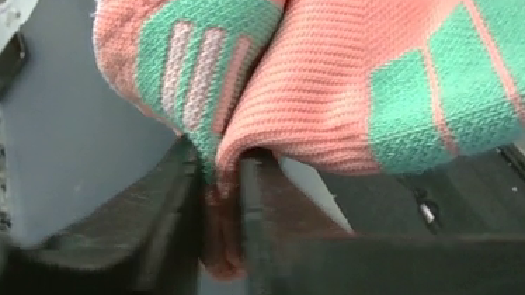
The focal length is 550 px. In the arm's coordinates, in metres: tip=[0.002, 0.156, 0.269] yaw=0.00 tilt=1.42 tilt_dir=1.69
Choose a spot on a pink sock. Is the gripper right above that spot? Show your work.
Pink sock: pixel (381, 42)
Spot straight below the gripper: (224, 136)
Offset right in the picture ≈ 0.042 m
Offset up in the picture ≈ 0.019 m
Picture right, in the arm's axes = (cos(yaw), sin(yaw)) = (cos(0.00), sin(0.00)) = (1.000, 0.000)
Picture up, in the arm's axes = (-sin(yaw), cos(yaw)) = (0.000, 1.000)
Move = offset right · picture right + offset up · picture up = 0.042 · (1.000, 0.000) + 0.019 · (0.000, 1.000) = (0.042, 0.019) m
New position = tip + move = (0.002, 0.156) + (0.042, 0.019) = (0.044, 0.175) m
Length of the move = √(0.042² + 0.019²) = 0.046 m
Lined up (within 0.02 m)? 0.046 ≥ 0.02, so no
